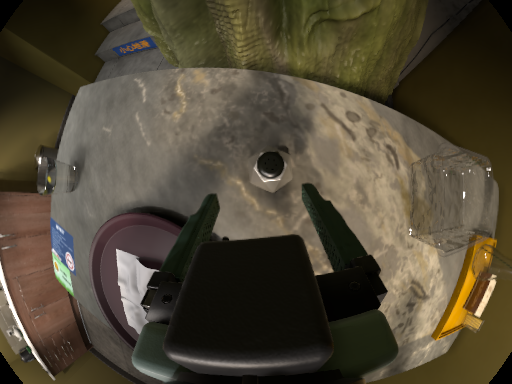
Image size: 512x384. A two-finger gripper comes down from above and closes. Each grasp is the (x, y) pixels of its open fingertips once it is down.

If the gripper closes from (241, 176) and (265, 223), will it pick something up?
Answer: No

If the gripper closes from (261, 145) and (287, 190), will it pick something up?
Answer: Yes

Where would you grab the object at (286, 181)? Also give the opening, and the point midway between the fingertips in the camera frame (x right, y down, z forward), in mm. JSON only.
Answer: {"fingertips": [[255, 140], [286, 200]], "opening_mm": 86, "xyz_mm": [19, -28, 227]}

